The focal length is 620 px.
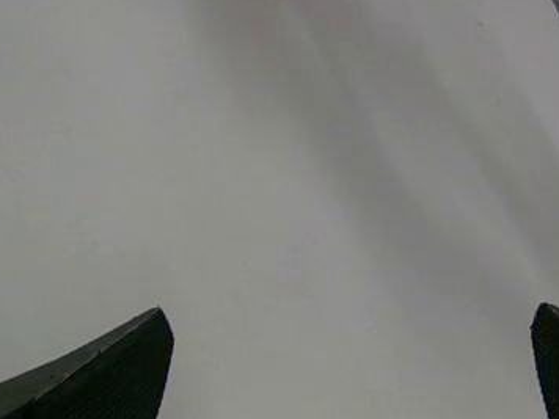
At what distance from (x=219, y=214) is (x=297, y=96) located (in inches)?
5.02

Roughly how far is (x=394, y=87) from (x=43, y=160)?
290 millimetres

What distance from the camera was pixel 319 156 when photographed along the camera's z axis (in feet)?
1.437

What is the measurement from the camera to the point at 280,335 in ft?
1.162

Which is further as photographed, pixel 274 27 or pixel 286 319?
pixel 274 27

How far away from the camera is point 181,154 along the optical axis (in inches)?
15.27

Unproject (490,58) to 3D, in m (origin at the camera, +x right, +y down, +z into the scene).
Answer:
(0.214, -0.153, 0.611)

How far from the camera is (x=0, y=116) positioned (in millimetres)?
350

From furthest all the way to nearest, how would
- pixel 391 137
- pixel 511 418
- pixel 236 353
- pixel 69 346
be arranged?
pixel 391 137 > pixel 511 418 > pixel 236 353 > pixel 69 346

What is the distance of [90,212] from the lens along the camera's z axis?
34.4 cm

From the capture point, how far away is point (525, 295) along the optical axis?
459 millimetres

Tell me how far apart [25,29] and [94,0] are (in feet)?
0.176

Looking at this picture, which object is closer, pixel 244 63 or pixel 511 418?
pixel 511 418

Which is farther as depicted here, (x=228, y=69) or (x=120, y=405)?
(x=228, y=69)

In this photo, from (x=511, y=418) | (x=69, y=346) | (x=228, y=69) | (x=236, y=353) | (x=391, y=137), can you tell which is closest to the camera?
(x=69, y=346)

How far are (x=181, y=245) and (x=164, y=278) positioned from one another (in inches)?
0.92

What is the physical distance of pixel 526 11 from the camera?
0.702 m

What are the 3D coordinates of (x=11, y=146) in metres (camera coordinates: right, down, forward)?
(-0.139, -0.032, 0.344)

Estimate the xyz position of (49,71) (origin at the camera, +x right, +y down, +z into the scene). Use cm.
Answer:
(-13.1, -7.9, 37.8)

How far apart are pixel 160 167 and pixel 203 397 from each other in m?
0.139

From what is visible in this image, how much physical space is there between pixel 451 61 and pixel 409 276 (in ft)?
0.832

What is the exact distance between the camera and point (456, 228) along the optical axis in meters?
0.462

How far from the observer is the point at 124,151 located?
372 millimetres
